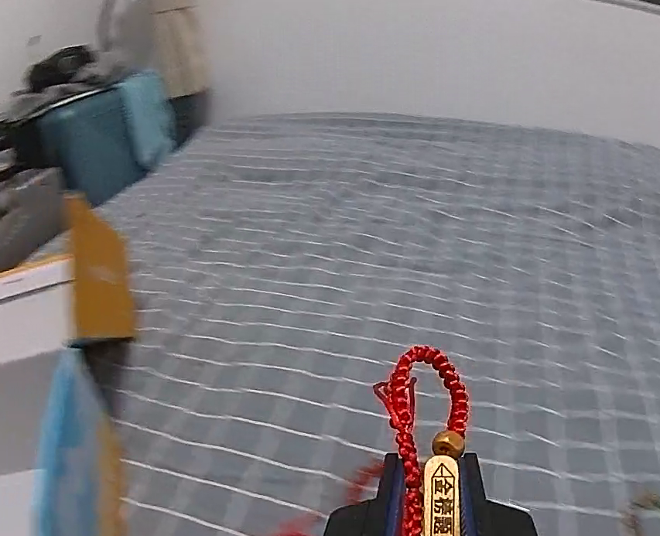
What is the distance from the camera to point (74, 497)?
0.253 meters

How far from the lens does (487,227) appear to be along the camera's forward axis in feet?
2.443

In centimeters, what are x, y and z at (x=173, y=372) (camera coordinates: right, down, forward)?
(-16.8, 10.2, 47.6)

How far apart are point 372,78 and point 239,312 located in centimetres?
79.7

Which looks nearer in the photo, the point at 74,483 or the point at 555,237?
the point at 74,483

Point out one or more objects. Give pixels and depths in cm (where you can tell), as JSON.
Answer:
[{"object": "gold plate", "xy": [444, 519], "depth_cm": 9.1}, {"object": "red cord bracelet", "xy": [423, 407]}]

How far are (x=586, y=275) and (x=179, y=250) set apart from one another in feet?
2.037

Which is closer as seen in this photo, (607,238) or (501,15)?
(607,238)

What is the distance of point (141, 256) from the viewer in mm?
743

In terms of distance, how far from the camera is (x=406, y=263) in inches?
26.11

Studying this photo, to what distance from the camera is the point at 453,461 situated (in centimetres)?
10.2

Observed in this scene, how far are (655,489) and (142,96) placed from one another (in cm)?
127.7

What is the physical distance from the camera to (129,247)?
0.779 m

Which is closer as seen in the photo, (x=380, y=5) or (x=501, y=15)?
(x=501, y=15)

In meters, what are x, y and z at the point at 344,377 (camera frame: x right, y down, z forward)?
(0.013, 0.103, 0.444)

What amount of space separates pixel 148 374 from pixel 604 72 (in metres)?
1.086

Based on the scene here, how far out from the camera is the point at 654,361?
0.430 meters

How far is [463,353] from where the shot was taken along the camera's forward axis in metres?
0.470
